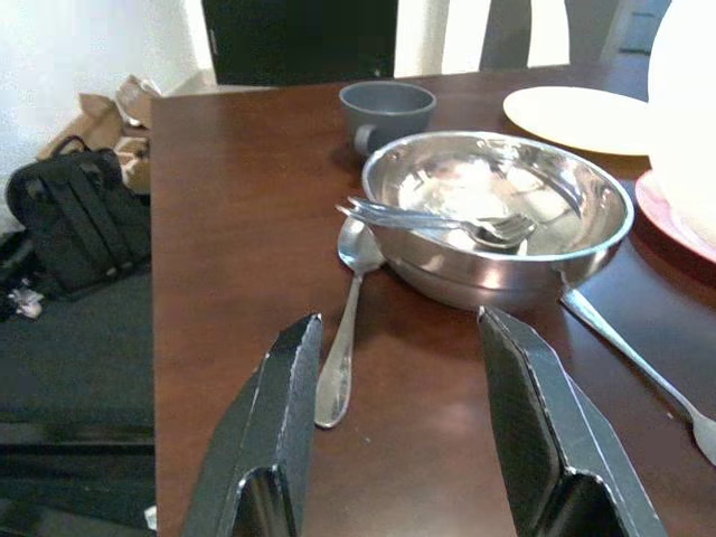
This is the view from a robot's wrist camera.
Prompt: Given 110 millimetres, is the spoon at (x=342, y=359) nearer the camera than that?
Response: Nope

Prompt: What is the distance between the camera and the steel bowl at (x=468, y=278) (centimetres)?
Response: 25.6 centimetres

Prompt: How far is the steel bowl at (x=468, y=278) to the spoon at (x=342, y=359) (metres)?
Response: 0.086 metres

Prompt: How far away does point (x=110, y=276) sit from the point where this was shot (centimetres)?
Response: 110.2 centimetres

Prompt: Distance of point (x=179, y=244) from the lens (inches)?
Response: 14.1 inches

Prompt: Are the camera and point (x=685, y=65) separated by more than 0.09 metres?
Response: Yep

